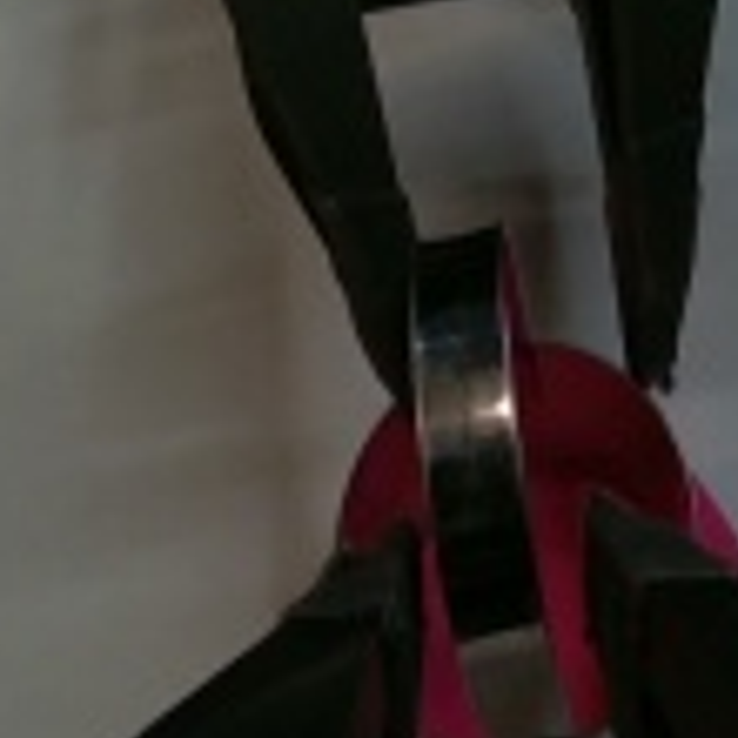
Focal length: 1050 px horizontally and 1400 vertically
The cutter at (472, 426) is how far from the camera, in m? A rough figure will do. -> Roughly 0.13 m
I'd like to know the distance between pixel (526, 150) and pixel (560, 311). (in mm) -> Roughly 43 mm
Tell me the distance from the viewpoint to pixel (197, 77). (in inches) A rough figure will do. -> Roughly 12 in
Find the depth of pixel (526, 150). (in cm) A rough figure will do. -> Roughly 27 cm
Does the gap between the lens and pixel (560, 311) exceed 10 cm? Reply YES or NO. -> YES
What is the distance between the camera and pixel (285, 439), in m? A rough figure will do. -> Roughly 0.24 m
